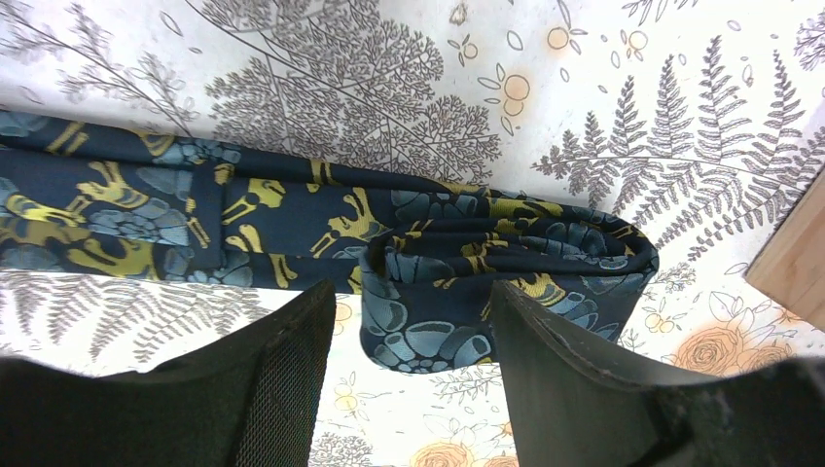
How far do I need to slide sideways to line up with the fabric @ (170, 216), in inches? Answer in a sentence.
Measured left/right from the fingertips, the fabric @ (170, 216) sits 3.9 inches left.
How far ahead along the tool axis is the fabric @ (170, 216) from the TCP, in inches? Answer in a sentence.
Looking down the gripper's axis, the fingertips are behind the fabric @ (170, 216) by 1.3 inches.
